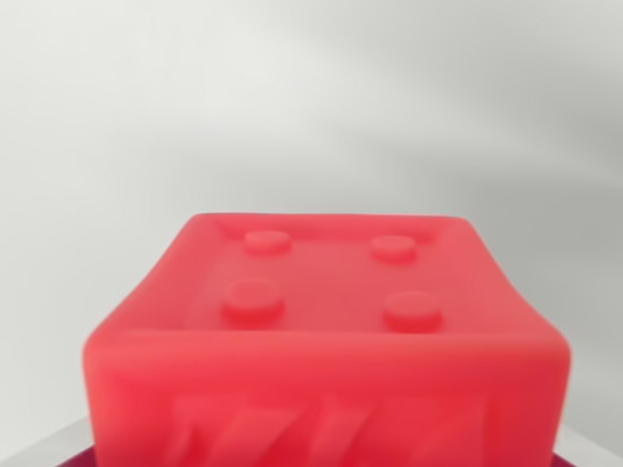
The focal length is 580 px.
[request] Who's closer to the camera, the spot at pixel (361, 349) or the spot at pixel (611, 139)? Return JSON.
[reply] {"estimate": "spot at pixel (361, 349)"}
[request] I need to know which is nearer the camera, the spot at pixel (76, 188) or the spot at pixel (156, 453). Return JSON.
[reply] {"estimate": "spot at pixel (156, 453)"}
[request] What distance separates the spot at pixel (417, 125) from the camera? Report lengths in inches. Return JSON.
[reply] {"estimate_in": 9.3}
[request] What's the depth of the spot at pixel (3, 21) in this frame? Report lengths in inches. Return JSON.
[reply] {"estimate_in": 9.1}
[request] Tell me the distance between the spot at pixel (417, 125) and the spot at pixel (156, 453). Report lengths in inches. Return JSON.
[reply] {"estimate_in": 7.4}
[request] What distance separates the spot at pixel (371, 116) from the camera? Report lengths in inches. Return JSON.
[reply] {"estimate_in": 9.2}
